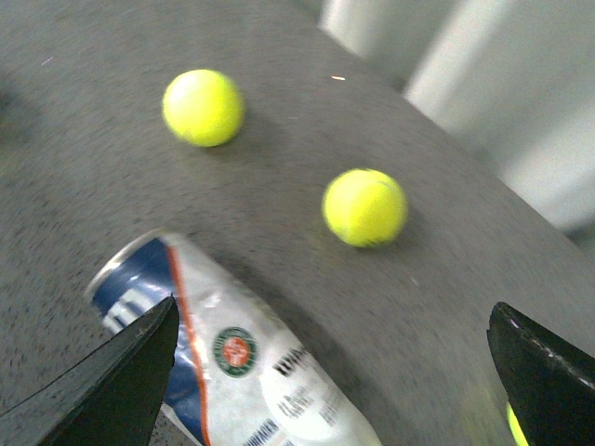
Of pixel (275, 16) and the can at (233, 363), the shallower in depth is the can at (233, 363).
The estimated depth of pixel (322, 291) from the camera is 12 inches.
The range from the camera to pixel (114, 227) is 12 inches.
